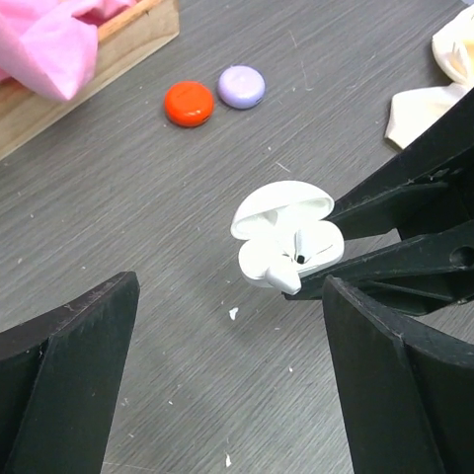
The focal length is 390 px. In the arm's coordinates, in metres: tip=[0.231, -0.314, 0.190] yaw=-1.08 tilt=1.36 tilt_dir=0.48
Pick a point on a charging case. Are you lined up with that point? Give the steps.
Charging case: at (280, 207)
Spot straight below the gripper: (214, 360)
Gap right in the picture ≈ 0.022 m
Gap up in the picture ≈ 0.036 m
Picture right, in the arm's axes = (cos(yaw), sin(yaw)) = (cos(-1.08), sin(-1.08)) = (0.471, -0.882)
Picture up, in the arm's axes = (-sin(yaw), cos(yaw)) = (0.882, 0.471)
Move = gap right × picture right + gap up × picture up = 0.022 × (0.471, -0.882) + 0.036 × (0.882, 0.471) = (0.042, -0.002) m
New position = tip + move = (0.231, -0.314) + (0.042, -0.002) = (0.273, -0.316) m
Distance to move = √(0.042² + (-0.002)²) = 0.042 m
Lined up (within 0.02 m)? 0.042 ≥ 0.02, so no
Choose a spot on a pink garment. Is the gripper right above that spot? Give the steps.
Pink garment: at (39, 43)
Spot straight below the gripper: (214, 360)
Gap right in the picture ≈ -0.150 m
Gap up in the picture ≈ 0.224 m
Picture right, in the arm's axes = (cos(yaw), sin(yaw)) = (cos(-1.08), sin(-1.08)) = (0.471, -0.882)
Picture up, in the arm's axes = (-sin(yaw), cos(yaw)) = (0.882, 0.471)
Move = gap right × picture right + gap up × picture up = -0.150 × (0.471, -0.882) + 0.224 × (0.882, 0.471) = (0.127, 0.238) m
New position = tip + move = (0.231, -0.314) + (0.127, 0.238) = (0.358, -0.076) m
Distance to move = √(0.127² + 0.238²) = 0.270 m
Lined up (within 0.02 m)? 0.270 ≥ 0.02, so no
